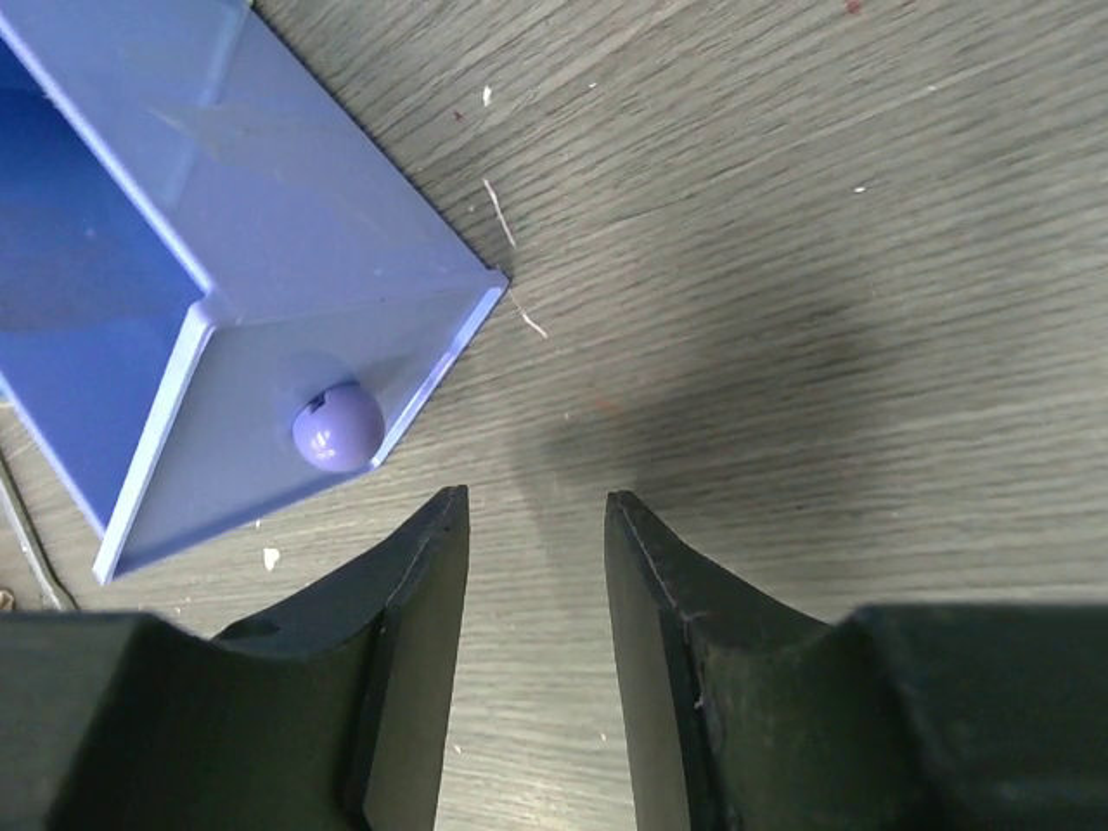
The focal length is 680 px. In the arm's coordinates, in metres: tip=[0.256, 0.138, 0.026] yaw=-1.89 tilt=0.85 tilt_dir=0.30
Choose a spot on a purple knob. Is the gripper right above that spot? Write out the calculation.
Purple knob: at (340, 428)
Spot straight below the gripper: (569, 487)
Gap right in the image ~ -0.027 m
Gap up in the image ~ 0.019 m
Image right, in the arm's axes = (cos(yaw), sin(yaw)) = (cos(-1.89), sin(-1.89)) = (-0.314, -0.949)
Image up, in the arm's axes = (-sin(yaw), cos(yaw)) = (0.949, -0.314)
Move = gap right * image right + gap up * image up = -0.027 * (-0.314, -0.949) + 0.019 * (0.949, -0.314) = (0.027, 0.020) m
Goal = tip + move = (0.256, 0.138) + (0.027, 0.020) = (0.283, 0.158) m
Length of the move = sqrt(0.027**2 + 0.020**2) = 0.034 m
Lined up (within 0.02 m)? 0.034 >= 0.02, so no
